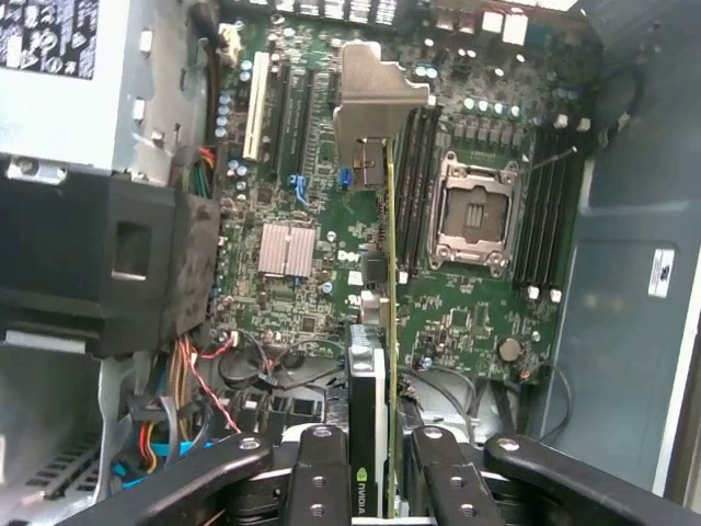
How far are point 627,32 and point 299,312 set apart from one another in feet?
1.07

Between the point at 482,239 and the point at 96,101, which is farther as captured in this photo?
the point at 482,239

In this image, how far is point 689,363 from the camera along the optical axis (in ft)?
0.79

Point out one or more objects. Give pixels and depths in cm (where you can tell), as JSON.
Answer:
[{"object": "CPU socket", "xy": [477, 214], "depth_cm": 37.7}, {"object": "gpu", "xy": [391, 330]}]

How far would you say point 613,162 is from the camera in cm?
34.4

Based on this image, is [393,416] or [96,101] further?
[96,101]

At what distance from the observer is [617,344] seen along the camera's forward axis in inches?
12.11

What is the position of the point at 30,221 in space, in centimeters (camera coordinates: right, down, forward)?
(-16.6, -2.4, 22.2)

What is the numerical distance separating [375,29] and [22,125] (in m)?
0.27

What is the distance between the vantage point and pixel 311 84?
36.2 centimetres

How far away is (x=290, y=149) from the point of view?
0.37 m

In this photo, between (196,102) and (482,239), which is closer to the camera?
(196,102)

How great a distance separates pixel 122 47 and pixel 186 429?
219 millimetres

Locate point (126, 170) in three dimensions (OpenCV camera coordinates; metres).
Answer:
(-0.125, -0.055, 0.240)

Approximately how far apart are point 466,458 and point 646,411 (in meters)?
0.24

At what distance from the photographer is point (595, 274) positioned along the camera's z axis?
0.34m

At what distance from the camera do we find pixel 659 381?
10.25 inches

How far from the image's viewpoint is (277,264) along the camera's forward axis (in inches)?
14.49
